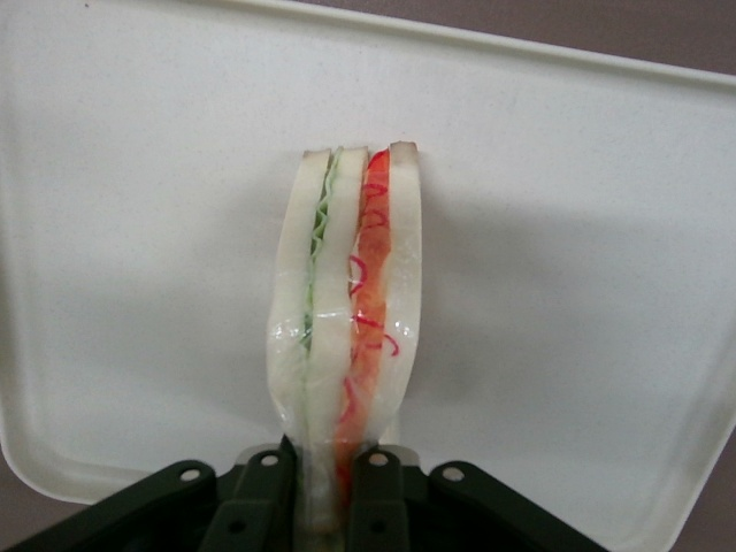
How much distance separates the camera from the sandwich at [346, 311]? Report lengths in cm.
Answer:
about 14.0 cm
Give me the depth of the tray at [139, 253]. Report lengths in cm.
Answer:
about 21.4 cm
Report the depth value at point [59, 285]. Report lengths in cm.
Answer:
about 22.1 cm
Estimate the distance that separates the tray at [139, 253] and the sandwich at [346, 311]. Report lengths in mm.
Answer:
about 130 mm
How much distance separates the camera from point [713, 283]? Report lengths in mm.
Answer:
about 210 mm
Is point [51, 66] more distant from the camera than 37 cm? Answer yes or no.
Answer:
no
